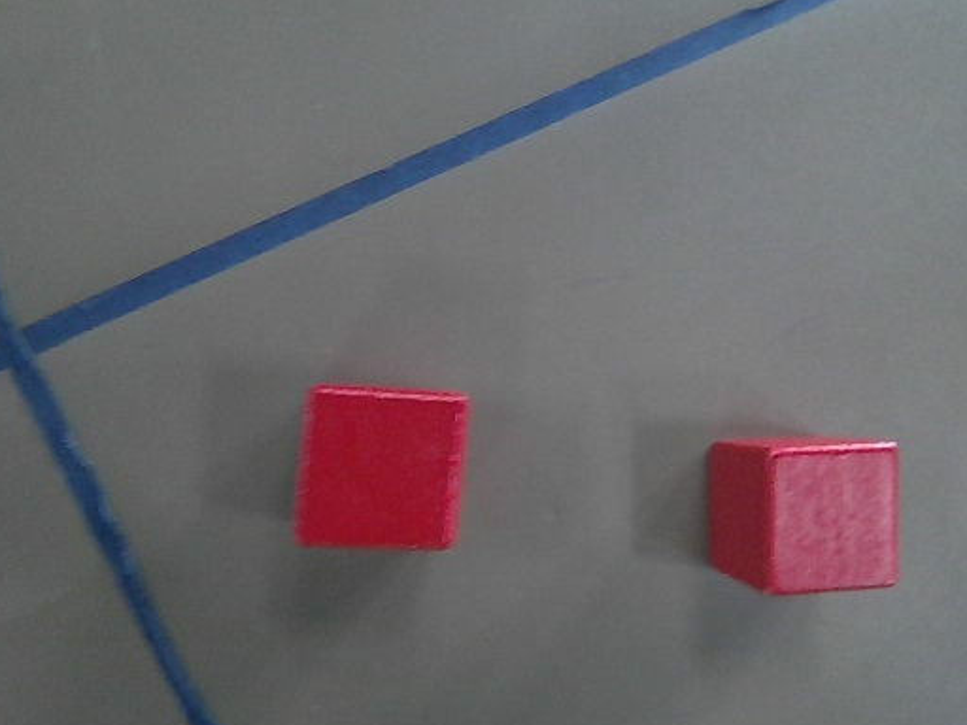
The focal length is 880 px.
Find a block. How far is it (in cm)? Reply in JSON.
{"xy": [805, 506], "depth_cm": 26.4}
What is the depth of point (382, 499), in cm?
25.7
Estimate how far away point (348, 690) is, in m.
0.291
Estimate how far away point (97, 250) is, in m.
0.278
